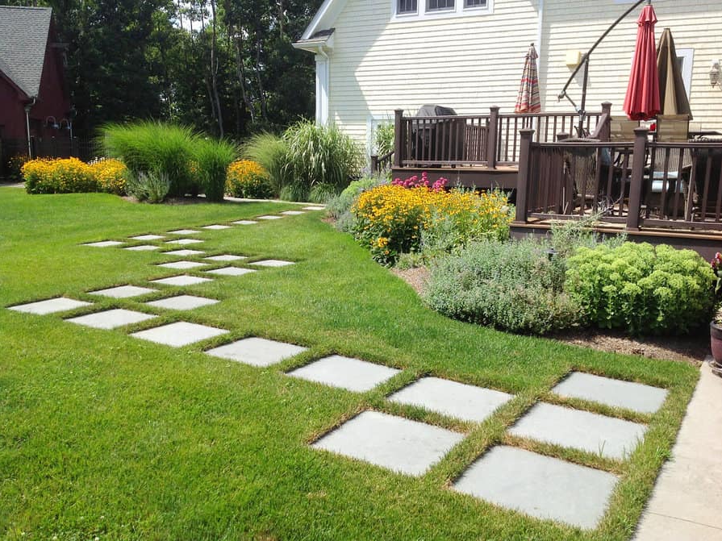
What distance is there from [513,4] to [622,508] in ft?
40.7

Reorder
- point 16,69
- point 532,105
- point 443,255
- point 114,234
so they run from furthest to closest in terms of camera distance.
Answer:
point 16,69 → point 532,105 → point 114,234 → point 443,255

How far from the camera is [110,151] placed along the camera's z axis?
42.6ft

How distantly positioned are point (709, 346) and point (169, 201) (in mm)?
10705

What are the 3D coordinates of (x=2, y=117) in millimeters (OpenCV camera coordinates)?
(-12680, -5426, 21618)

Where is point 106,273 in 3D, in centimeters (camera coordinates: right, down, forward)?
(-260, 3, 624)

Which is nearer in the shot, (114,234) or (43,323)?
(43,323)

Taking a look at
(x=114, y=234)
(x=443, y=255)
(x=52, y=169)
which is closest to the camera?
(x=443, y=255)

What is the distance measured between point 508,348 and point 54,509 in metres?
2.89

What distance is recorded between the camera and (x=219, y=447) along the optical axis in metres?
2.71

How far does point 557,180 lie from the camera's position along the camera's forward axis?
20.4 ft

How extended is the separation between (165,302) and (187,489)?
3055mm

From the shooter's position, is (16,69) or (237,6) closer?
(16,69)

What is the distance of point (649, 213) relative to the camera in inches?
233

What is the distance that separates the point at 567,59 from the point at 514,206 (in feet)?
21.4

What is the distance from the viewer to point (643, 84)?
23.0 ft

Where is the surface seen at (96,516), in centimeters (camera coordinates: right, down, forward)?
(-96, 89, 221)

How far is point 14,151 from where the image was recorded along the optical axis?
2005cm

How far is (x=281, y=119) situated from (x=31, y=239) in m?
21.9

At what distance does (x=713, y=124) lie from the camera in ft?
36.1

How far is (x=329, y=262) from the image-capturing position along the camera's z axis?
6.91 m

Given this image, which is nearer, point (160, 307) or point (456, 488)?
point (456, 488)

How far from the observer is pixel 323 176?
1348cm
